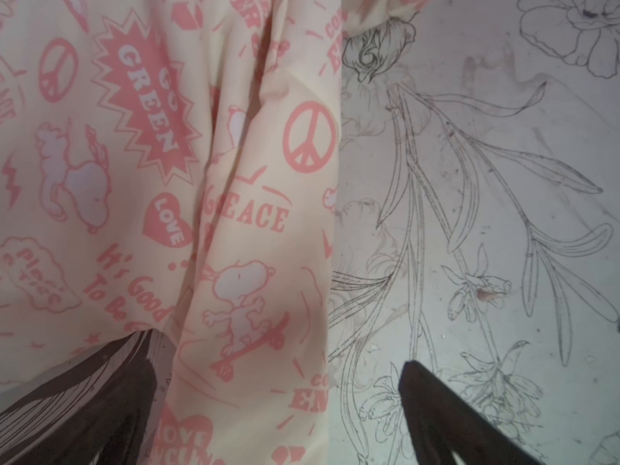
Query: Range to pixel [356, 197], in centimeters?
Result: 17.3
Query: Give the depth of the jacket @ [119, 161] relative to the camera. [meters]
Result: 0.130
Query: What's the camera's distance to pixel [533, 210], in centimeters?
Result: 17.8
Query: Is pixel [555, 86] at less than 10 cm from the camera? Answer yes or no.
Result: no
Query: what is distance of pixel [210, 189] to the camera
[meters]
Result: 0.130
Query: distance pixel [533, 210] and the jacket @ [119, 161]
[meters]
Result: 0.245
